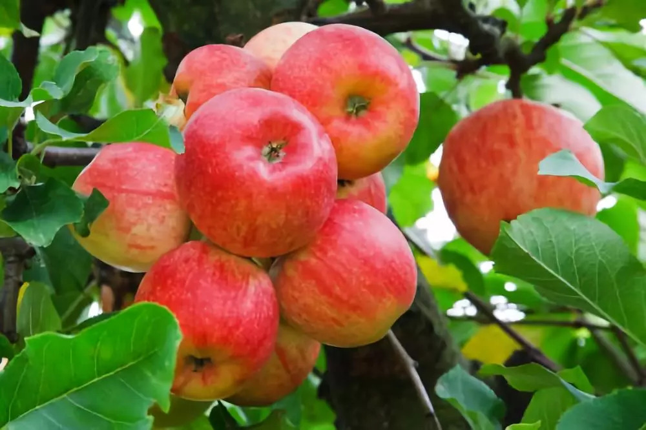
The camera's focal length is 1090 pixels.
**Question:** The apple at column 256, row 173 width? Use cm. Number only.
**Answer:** 7.3

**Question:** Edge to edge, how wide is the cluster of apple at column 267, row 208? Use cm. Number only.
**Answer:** 14.7

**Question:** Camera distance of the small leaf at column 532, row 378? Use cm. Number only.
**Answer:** 56.4

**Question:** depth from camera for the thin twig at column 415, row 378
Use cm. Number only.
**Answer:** 56.9

